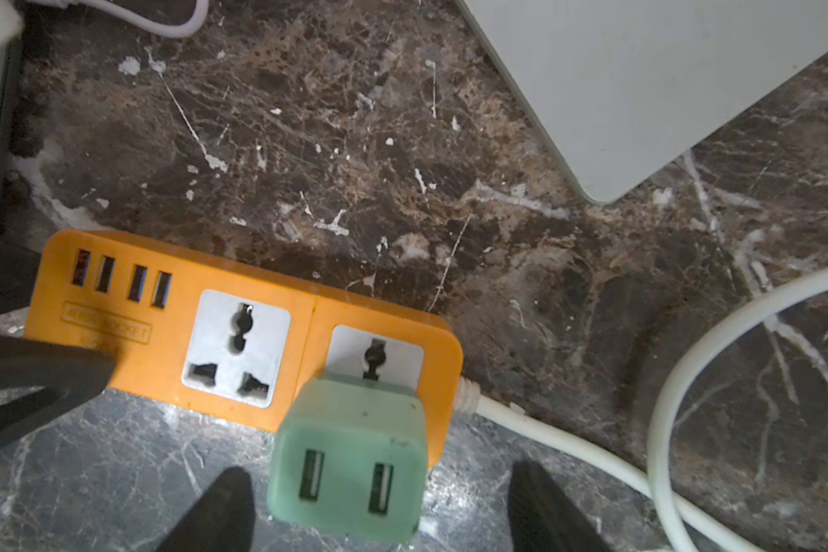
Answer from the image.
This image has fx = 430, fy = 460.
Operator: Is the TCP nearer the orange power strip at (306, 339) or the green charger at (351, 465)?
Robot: The green charger
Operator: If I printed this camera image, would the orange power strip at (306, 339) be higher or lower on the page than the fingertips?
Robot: Higher
